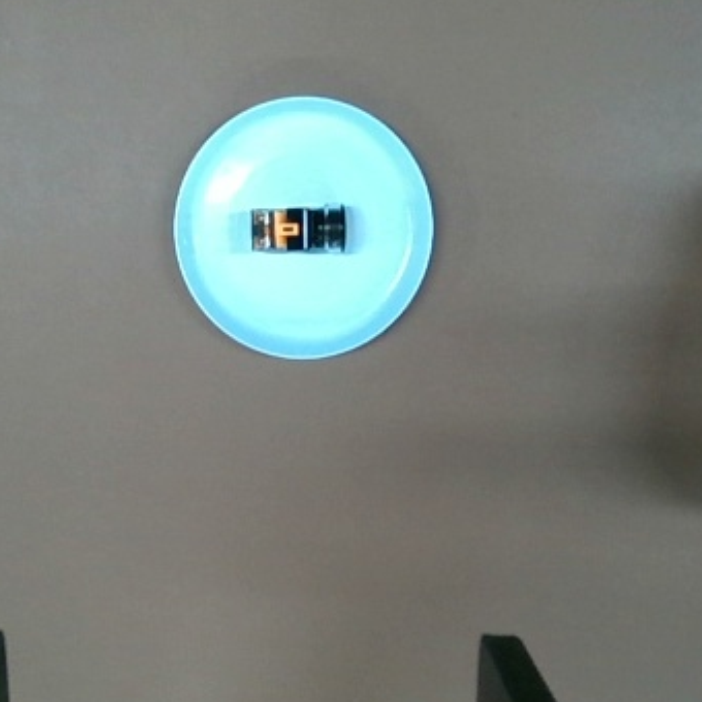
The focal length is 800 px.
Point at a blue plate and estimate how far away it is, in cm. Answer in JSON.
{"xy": [294, 151], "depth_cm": 57.6}
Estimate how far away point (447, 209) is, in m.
0.586
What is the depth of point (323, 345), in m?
0.596
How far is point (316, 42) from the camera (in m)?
0.568
